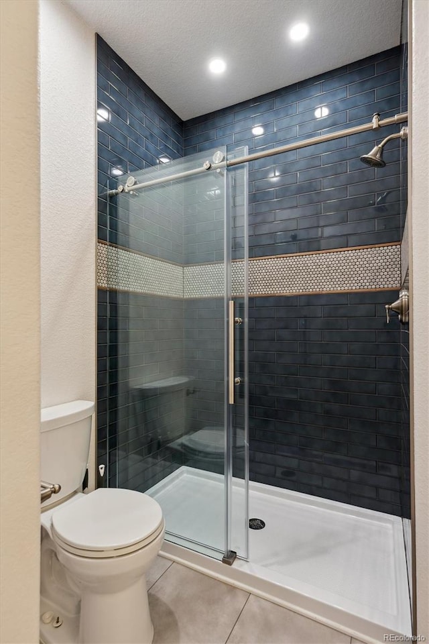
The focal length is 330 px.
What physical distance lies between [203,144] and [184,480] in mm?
2477

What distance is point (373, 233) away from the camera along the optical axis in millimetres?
2072

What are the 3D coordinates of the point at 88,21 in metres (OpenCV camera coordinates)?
(-0.70, -1.68, 1.85)

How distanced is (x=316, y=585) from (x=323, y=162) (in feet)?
7.91

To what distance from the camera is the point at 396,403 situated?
2.01 m

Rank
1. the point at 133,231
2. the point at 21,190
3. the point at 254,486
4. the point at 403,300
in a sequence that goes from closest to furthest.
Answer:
1. the point at 21,190
2. the point at 403,300
3. the point at 133,231
4. the point at 254,486

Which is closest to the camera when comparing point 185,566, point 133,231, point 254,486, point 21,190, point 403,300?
point 21,190

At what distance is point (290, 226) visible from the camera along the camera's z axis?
2336mm

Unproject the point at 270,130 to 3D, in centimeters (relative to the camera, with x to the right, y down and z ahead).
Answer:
(41, -139, 241)

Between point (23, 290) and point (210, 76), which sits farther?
point (210, 76)

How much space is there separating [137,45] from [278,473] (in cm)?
292

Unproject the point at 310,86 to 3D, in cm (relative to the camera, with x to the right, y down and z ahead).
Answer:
(66, -162, 228)

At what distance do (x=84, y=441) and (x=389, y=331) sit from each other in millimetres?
1858

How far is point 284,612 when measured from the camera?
139 centimetres

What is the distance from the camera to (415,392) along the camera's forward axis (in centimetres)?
89

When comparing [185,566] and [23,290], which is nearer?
[23,290]

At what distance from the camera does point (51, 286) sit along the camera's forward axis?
1.69m

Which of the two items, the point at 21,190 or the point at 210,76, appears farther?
the point at 210,76

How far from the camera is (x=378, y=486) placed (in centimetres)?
206

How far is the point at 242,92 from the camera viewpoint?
7.94 feet

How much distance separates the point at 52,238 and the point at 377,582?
7.54 ft

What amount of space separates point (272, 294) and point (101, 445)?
4.90 ft

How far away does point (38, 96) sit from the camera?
1.89ft
